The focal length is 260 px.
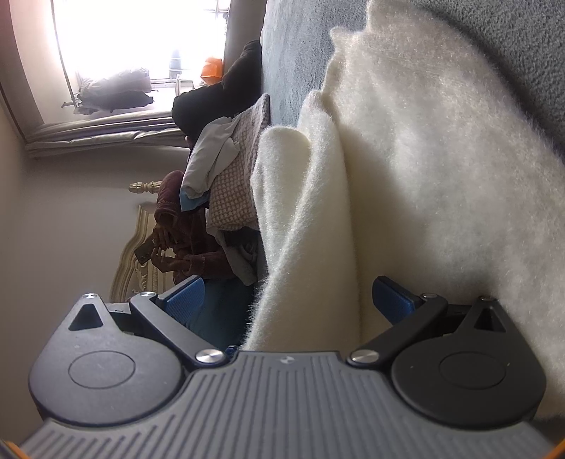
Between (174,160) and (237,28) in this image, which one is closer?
(237,28)

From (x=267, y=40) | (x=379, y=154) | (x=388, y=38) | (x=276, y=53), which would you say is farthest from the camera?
(x=267, y=40)

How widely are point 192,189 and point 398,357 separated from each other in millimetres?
695

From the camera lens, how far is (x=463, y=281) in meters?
0.100

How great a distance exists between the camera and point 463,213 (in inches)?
3.89

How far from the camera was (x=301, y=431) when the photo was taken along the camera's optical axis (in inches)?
1.38

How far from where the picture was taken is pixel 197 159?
677 millimetres

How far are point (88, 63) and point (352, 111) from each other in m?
2.954

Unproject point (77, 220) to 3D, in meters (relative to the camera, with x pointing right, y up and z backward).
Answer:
(-1.561, -0.027, -1.515)

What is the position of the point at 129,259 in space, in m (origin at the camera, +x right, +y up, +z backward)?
(-1.012, -0.278, -1.473)

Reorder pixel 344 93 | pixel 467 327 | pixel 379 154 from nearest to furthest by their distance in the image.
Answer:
pixel 467 327 → pixel 379 154 → pixel 344 93

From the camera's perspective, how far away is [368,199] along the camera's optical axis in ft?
0.539

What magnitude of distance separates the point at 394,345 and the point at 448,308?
0.123ft

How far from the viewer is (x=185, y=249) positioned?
103.9 cm

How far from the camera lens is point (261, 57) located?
0.829 meters

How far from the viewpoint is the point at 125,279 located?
1.422m

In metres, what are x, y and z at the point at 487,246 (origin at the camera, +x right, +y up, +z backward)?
(0.085, -0.013, -0.088)

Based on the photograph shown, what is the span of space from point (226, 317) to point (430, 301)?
35.91 inches

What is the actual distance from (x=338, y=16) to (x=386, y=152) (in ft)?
0.633

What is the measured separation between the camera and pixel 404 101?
120 millimetres

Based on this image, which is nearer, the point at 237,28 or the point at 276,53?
the point at 276,53

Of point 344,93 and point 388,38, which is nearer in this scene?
point 388,38

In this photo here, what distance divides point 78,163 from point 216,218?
193.7 centimetres
